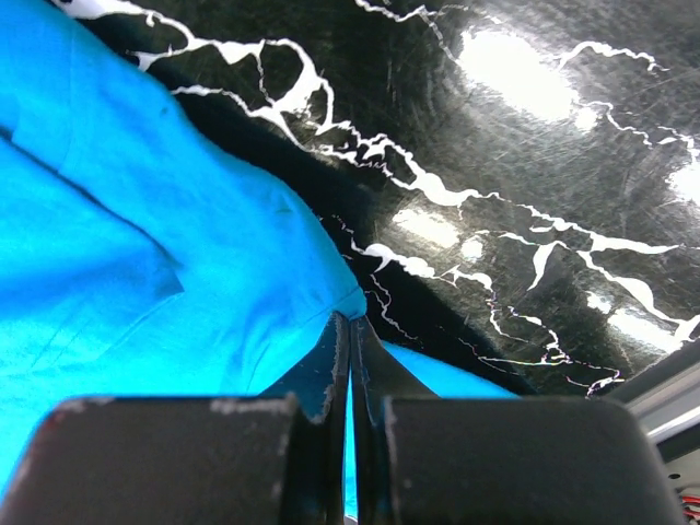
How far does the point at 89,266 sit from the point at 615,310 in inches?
8.28

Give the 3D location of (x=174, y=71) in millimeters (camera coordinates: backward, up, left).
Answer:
(-129, 59, 55)

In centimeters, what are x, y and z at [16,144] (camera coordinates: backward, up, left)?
(-14.3, 4.1, 11.4)

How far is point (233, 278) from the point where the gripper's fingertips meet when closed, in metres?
0.052

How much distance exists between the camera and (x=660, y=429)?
0.726 ft

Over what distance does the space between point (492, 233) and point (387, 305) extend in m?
0.053

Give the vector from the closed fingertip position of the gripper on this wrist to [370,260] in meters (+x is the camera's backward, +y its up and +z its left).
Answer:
(-0.019, 0.022, -0.008)

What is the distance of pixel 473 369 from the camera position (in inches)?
8.00

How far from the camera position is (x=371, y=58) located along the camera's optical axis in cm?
12.2

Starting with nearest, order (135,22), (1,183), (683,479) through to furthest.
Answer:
(135,22)
(1,183)
(683,479)

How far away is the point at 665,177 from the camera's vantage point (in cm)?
13.7

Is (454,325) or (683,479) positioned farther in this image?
(683,479)

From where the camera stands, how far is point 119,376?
8.10 inches

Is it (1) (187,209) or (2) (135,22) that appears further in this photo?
(1) (187,209)

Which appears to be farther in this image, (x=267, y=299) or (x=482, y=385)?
(x=482, y=385)

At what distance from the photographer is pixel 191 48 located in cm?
12.5

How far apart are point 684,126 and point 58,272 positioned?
0.730ft

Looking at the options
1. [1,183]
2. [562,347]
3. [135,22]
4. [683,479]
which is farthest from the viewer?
[683,479]

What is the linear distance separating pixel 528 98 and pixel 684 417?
0.626 ft

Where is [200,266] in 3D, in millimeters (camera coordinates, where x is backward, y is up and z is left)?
(-167, 0, 60)

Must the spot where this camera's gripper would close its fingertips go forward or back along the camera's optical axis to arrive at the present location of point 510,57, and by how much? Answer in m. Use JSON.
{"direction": "back", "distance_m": 0.030}

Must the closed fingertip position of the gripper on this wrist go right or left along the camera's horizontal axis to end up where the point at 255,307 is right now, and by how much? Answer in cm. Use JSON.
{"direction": "left", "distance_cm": 3.9}

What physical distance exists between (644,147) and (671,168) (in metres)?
0.013

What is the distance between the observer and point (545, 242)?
0.511 feet

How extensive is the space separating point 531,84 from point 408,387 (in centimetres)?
9.5

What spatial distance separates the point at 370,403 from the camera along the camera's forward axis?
2.95 inches

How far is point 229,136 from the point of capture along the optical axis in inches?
5.54
